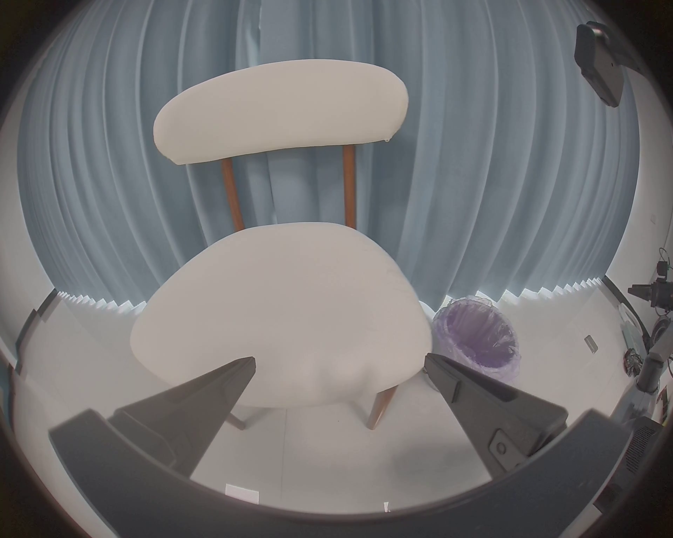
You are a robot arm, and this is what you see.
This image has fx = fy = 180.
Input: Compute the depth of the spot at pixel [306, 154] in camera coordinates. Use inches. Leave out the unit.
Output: 16.4
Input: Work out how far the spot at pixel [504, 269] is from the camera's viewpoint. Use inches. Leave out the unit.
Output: 24.7
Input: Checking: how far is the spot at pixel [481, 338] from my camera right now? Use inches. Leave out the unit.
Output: 16.7
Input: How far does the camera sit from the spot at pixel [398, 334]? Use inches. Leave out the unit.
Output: 6.5
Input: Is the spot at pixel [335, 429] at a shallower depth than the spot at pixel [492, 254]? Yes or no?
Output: Yes.
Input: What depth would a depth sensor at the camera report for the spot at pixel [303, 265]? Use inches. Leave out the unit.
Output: 10.2
